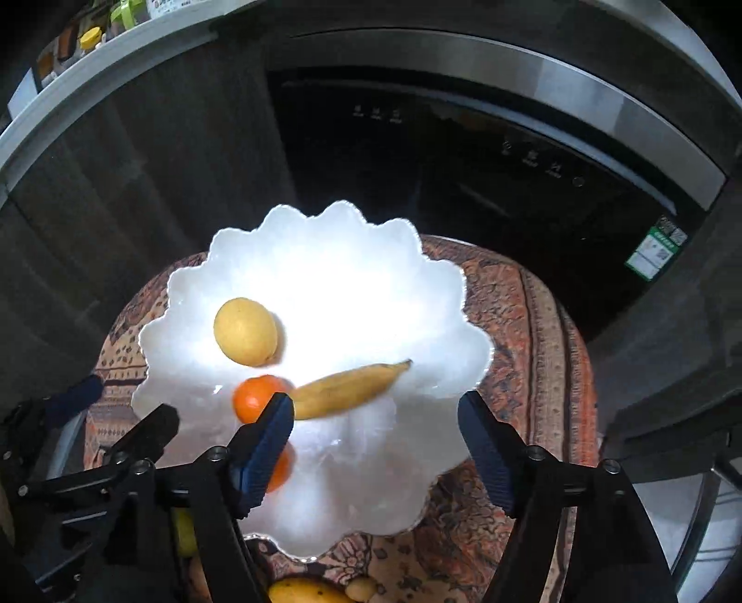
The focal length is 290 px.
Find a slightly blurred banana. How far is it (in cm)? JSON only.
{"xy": [348, 385], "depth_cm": 20.2}
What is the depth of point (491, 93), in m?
0.20
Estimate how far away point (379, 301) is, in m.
0.24
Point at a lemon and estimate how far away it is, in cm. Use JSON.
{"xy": [245, 330], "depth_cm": 20.8}
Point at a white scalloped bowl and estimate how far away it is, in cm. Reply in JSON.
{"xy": [325, 260], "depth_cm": 25.9}
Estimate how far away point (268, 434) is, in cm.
8.2
